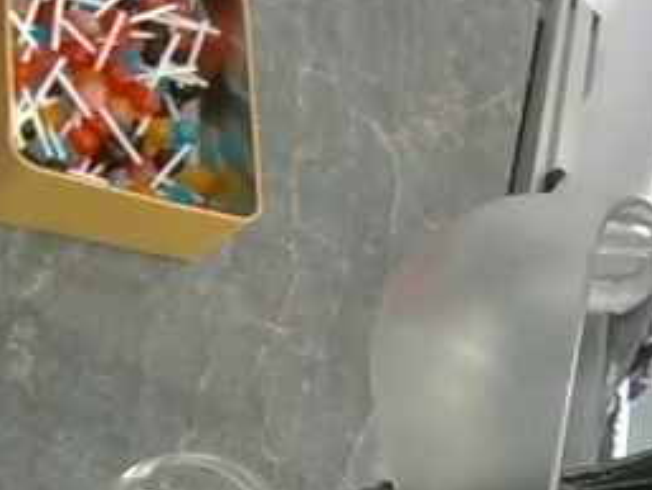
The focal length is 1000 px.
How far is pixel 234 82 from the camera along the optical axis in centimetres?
50.8

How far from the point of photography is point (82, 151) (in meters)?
0.468

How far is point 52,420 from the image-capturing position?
423mm

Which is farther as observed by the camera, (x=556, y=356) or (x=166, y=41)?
(x=166, y=41)

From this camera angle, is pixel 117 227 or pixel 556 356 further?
pixel 117 227

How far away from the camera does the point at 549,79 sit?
78.1cm

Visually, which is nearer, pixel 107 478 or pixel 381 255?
pixel 107 478

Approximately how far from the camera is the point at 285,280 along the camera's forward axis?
0.533 m

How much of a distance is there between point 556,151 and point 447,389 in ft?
2.086

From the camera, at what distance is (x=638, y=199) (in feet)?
0.553

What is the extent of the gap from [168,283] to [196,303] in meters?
0.017

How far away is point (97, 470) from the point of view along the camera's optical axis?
426 millimetres

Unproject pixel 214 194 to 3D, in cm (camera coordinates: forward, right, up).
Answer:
(49.9, -5.2, 2.3)

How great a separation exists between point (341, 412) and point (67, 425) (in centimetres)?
14.9

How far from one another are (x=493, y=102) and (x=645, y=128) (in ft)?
1.797

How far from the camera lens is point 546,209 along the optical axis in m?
0.160

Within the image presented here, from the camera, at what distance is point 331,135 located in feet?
1.959

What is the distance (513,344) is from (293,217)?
41.7 centimetres

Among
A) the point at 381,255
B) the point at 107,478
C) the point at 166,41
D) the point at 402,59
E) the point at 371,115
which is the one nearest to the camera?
the point at 107,478

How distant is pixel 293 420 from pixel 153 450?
3.15 inches

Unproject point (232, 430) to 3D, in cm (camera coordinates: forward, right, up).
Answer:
(47.6, -4.4, -8.8)

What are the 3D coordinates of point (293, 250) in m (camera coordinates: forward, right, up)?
(0.544, -0.016, -0.004)

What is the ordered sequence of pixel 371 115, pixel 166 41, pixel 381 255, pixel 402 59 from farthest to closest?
pixel 402 59, pixel 371 115, pixel 381 255, pixel 166 41
